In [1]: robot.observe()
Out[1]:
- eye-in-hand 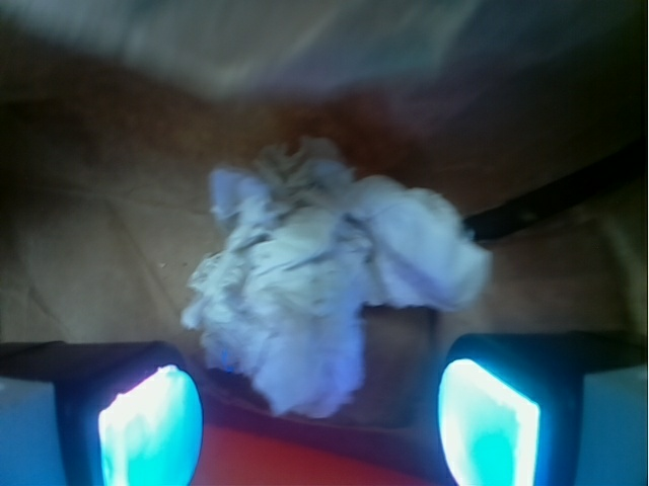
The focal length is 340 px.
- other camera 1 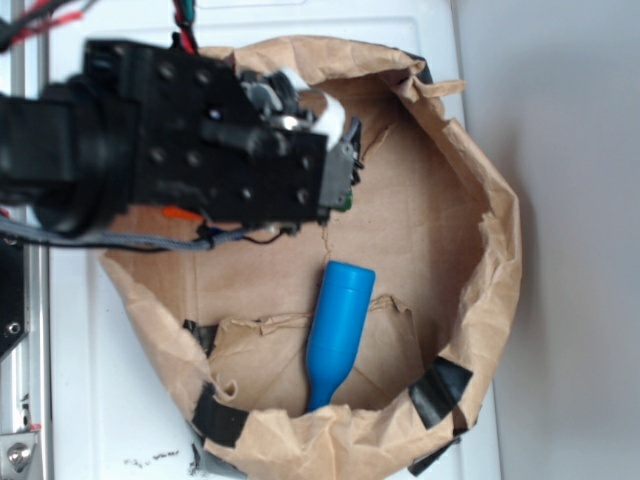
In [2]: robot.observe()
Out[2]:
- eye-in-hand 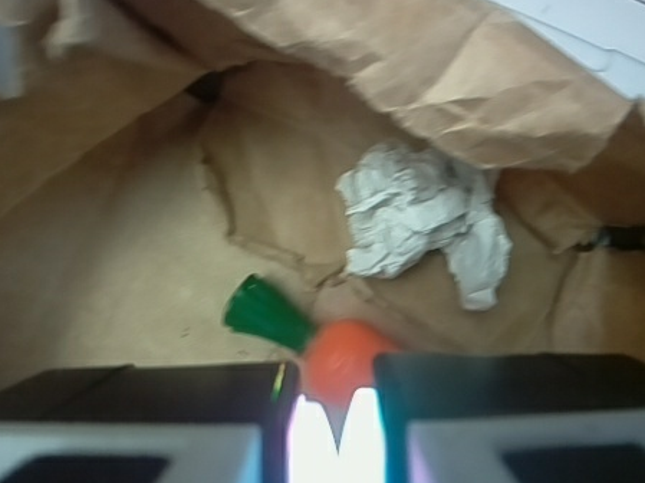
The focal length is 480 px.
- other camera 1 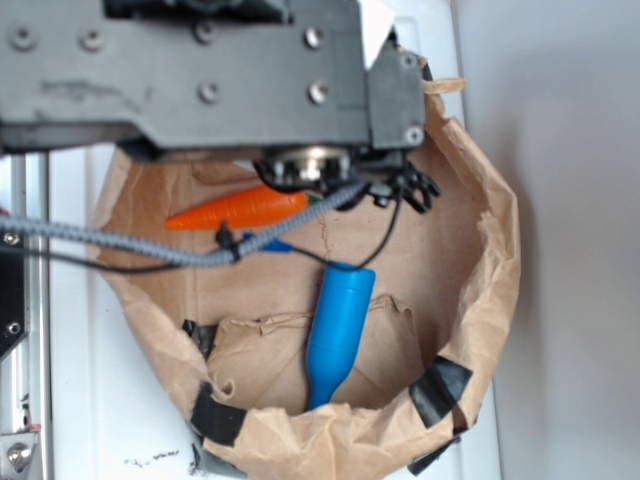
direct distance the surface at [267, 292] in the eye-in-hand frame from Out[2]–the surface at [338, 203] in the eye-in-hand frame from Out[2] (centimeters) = 4.4
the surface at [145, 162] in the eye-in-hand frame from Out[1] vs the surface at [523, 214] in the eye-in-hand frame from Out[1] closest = surface at [523, 214] in the eye-in-hand frame from Out[1]
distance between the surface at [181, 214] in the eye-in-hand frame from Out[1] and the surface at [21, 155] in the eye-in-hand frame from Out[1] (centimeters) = 4.9
